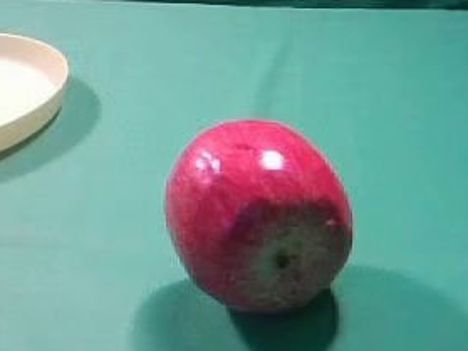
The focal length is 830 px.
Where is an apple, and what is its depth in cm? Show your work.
Location: (257, 205)
Endpoints: (213, 126), (303, 305)
Apparent size = sqrt((303 - 213)^2 + (305 - 126)^2) = 200 px
Actual size: about 8.3 cm
Distance from the camera = focal length * actual size / apparent size = 830 * 8.3 / 200 = 34.4 cm
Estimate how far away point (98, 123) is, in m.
0.560
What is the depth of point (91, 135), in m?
0.546
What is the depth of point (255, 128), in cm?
34.4
